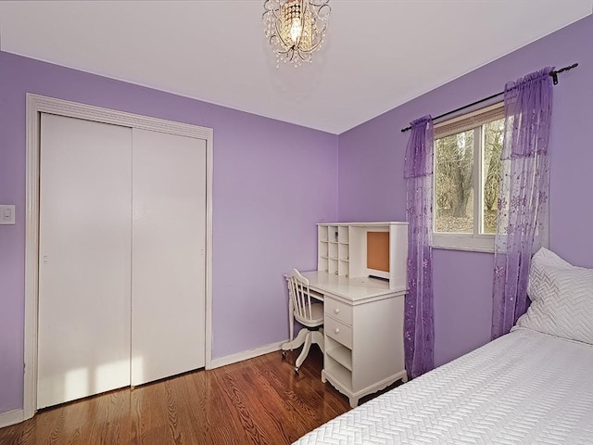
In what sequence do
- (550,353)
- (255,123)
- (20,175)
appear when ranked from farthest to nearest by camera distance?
1. (255,123)
2. (20,175)
3. (550,353)

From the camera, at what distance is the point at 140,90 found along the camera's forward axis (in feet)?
7.04

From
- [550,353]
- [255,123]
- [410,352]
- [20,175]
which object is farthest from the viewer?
[255,123]

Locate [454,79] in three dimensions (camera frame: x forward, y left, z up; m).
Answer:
(2.02, -1.20, 1.09)

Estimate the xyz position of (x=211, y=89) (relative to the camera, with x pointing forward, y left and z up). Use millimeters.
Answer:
(2227, 709, 1111)

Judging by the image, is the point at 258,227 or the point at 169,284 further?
the point at 258,227

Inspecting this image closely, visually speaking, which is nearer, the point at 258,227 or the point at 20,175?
the point at 20,175

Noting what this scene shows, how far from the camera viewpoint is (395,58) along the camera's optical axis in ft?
5.98

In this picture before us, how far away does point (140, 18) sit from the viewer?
147 cm

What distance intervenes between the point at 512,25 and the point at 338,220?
2151mm

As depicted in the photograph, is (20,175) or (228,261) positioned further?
(228,261)

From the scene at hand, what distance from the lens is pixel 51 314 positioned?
73.9 inches

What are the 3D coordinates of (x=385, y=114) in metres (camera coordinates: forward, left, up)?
(2.60, -0.87, 1.05)

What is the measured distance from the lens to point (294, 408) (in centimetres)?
190

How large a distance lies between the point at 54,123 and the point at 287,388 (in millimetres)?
2619

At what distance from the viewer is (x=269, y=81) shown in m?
2.09

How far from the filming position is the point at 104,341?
204 centimetres

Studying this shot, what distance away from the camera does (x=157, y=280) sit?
2.23 metres

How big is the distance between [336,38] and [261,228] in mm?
1703

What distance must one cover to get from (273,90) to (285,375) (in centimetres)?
244

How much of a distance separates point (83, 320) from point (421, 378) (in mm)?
2266

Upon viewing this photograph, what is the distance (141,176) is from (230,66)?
1108mm

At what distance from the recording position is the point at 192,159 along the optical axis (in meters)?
2.37
